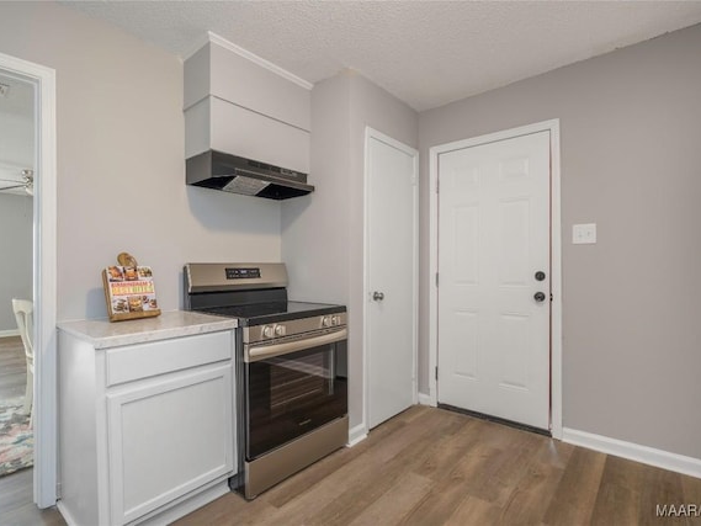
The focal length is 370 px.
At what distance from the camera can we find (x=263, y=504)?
1.82 m

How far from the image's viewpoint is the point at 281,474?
6.53 feet

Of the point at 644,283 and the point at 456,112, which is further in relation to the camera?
the point at 456,112

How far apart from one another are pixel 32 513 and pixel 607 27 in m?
3.90

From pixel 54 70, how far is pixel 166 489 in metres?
2.06

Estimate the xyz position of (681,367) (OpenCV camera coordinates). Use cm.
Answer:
(187, 59, 216)

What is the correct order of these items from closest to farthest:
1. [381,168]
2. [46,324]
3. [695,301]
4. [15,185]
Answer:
[46,324] < [695,301] < [381,168] < [15,185]

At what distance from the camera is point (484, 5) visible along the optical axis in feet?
6.29

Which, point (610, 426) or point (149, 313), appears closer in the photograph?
point (149, 313)

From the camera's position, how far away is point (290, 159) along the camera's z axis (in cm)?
259

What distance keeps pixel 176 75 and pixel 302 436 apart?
229cm

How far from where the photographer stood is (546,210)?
102 inches

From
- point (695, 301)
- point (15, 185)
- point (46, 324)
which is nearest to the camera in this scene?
point (46, 324)

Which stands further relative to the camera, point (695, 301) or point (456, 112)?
point (456, 112)

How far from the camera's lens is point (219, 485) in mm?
1885

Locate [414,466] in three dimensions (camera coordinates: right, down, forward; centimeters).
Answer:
(37, 119, 219)

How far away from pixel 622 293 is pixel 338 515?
6.82ft

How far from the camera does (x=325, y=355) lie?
2.30 metres

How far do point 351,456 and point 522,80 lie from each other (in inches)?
111

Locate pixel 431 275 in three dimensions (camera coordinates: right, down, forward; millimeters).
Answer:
(680, 103, 3157)

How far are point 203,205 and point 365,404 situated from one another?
1.74 m

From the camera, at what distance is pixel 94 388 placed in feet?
4.68

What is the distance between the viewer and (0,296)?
20.2 feet
